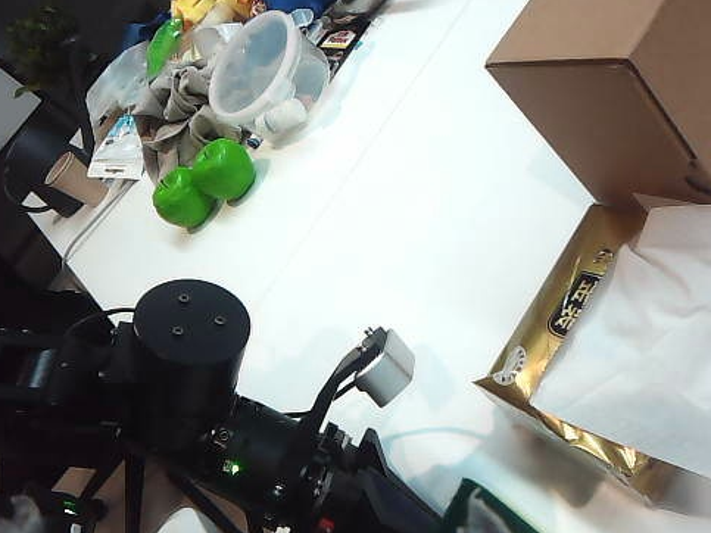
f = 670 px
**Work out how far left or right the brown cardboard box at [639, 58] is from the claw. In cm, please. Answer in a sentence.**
The off-center distance of the brown cardboard box at [639, 58] from the gripper centerline is 13.7 cm to the right.

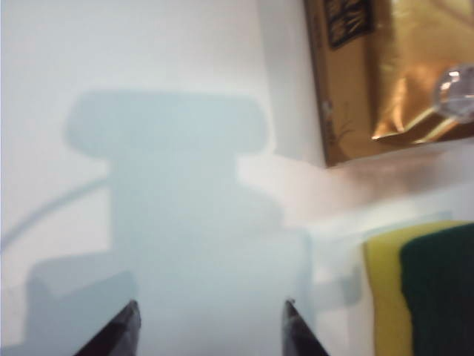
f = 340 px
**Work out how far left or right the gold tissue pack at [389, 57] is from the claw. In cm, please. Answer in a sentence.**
The off-center distance of the gold tissue pack at [389, 57] from the gripper centerline is 6.8 cm to the right.

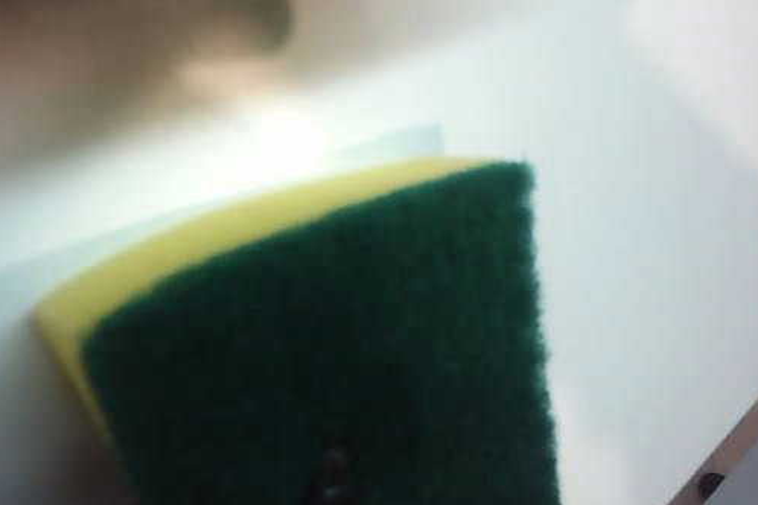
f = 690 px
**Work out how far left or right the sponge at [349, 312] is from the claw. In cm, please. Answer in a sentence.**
The off-center distance of the sponge at [349, 312] from the gripper centerline is 1.3 cm to the right.

